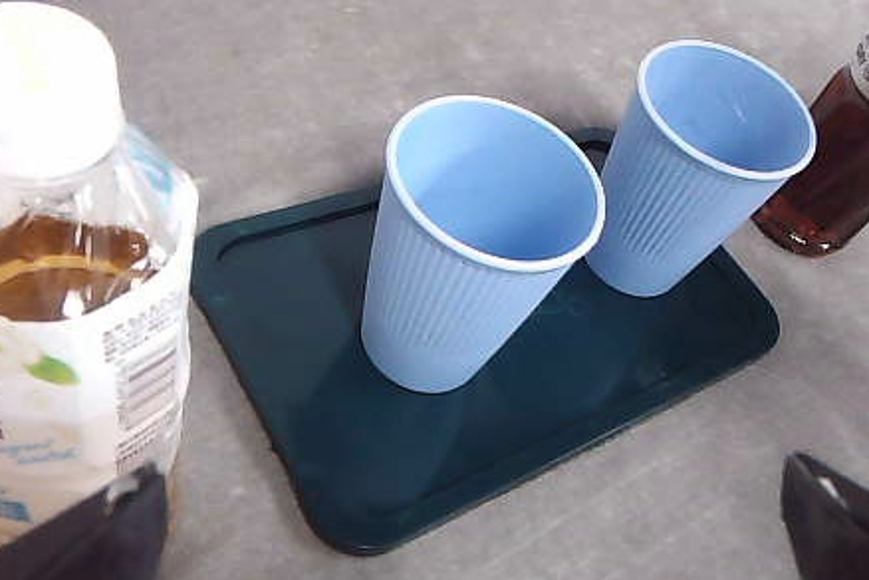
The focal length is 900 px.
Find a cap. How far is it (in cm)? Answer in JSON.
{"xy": [22, 70], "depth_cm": 16.2}
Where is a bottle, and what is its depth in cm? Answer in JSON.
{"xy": [32, 227], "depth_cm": 17.7}
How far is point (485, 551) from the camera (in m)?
0.36
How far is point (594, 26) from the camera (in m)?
0.59
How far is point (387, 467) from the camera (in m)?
0.36
